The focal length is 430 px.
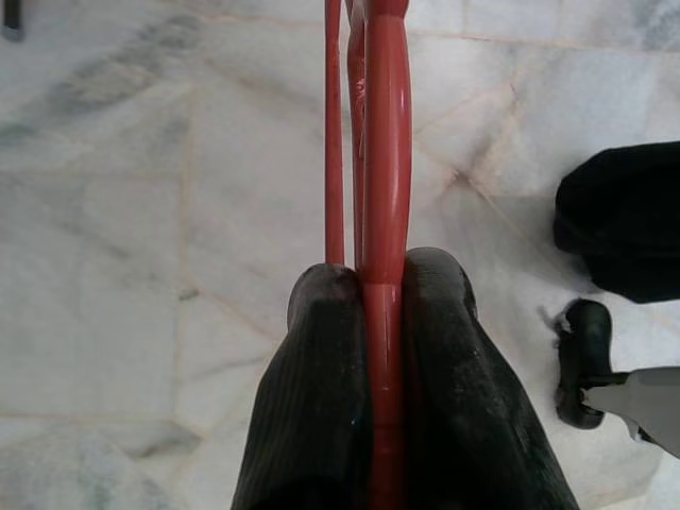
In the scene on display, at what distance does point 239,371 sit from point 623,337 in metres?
0.591

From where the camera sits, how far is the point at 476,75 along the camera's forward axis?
25.20 inches

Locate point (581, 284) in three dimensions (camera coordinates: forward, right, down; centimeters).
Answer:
(64.9, 36.4, 4.5)

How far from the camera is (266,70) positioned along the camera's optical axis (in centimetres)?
63.4

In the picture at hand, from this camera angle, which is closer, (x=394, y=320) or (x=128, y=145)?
(x=394, y=320)

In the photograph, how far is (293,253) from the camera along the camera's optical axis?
63.9cm

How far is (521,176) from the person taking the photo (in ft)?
2.116

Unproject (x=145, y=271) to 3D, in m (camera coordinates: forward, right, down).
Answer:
(0.640, -0.299, 0.026)

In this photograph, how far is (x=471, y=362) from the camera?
0.061m

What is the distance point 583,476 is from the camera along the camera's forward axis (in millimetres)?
658

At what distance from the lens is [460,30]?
638mm

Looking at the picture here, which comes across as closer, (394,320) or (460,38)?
(394,320)

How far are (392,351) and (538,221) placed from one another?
64.2 centimetres

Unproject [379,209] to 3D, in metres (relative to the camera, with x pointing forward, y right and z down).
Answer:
(0.081, 0.007, -0.008)

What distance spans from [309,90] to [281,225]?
206 millimetres

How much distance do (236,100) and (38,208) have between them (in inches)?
13.34

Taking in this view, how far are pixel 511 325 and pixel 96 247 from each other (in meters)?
0.640

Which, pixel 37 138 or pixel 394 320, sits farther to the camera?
pixel 37 138

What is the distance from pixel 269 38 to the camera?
2.076ft

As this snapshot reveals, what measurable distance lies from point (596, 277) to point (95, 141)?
77.7cm

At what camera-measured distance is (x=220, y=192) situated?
637mm
